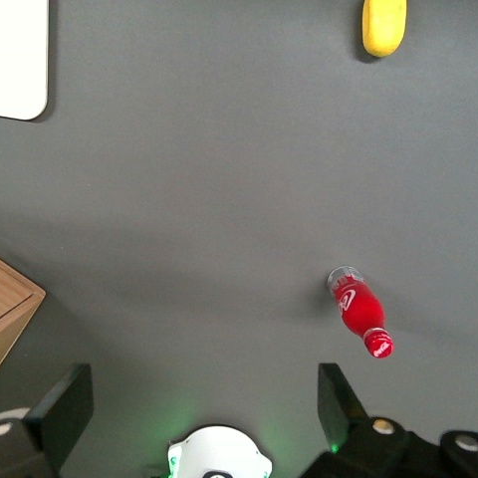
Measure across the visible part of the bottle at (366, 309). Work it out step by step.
Real size ≈ 4.9 cm
Endpoints: (343, 321), (380, 303)
Size in the image = √((380 − 343)² + (321 − 303)²) = 41 px
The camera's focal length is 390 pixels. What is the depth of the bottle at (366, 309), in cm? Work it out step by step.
Distance from the camera = focal length × real size / size in the image = 390 × 4.9 / 41 = 46.6 cm
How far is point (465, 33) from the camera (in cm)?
47.8
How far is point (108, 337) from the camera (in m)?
0.631
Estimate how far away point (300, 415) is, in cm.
65.7
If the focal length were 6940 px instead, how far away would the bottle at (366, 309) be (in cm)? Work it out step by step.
Distance from the camera = focal length × real size / size in the image = 6940 × 4.9 / 41 = 829.4 cm
